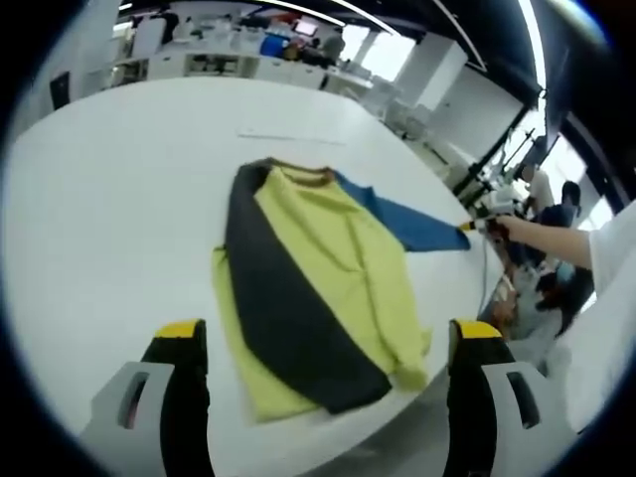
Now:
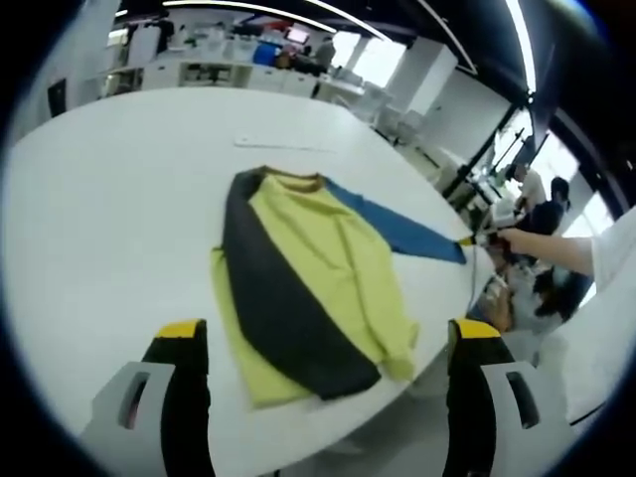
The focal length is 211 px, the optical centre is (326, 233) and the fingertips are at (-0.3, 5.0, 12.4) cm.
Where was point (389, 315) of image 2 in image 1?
[401, 322]
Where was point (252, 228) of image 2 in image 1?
[258, 225]
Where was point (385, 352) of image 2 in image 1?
[396, 361]
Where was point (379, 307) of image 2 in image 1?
[391, 313]
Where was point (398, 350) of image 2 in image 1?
[411, 359]
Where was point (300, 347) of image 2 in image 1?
[307, 356]
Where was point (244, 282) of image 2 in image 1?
[248, 284]
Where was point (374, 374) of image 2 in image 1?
[384, 384]
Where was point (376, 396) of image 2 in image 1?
[385, 407]
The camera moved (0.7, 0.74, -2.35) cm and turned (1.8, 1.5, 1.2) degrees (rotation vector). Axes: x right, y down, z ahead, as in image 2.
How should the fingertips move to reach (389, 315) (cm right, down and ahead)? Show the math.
Same point in image 1: (401, 322)
Lens distortion: too large to triangulate
Estimated depth: about 27.6 cm
Right of the camera: about 8.9 cm
Down from the camera: about 11.7 cm
Offset = (right, down, depth) - fingertips = (8.9, 11.7, 27.6) - (-0.3, 5.0, 12.4) = (9.2, 6.7, 15.2) cm
Is that point where the fingertips would close? no
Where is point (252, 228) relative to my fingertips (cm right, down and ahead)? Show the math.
Same point in image 1: (258, 225)
Lens distortion: small
Without the rotation = (258, 225) rotated by (-1.8, -1.5, -1.2) degrees = (252, 233)
Parallax in y = 233 - 228 = 5 px, too small to triangulate
Estimated depth: about 29.1 cm
Right of the camera: about -10.6 cm
Down from the camera: about -0.8 cm
Offset = (right, down, depth) - fingertips = (-10.6, -0.8, 29.1) - (-0.3, 5.0, 12.4) = (-10.3, -5.8, 16.7) cm
Is that point where the fingertips would close? no
